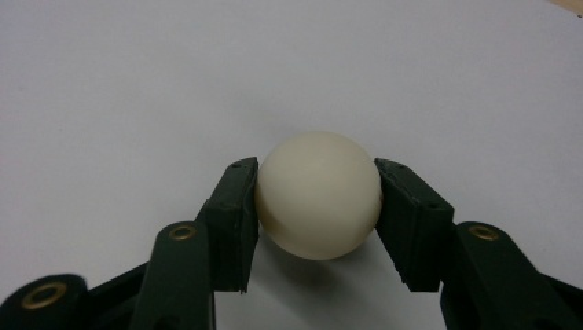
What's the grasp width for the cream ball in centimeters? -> Around 3.4 cm
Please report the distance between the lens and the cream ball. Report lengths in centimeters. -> Around 7.1 cm
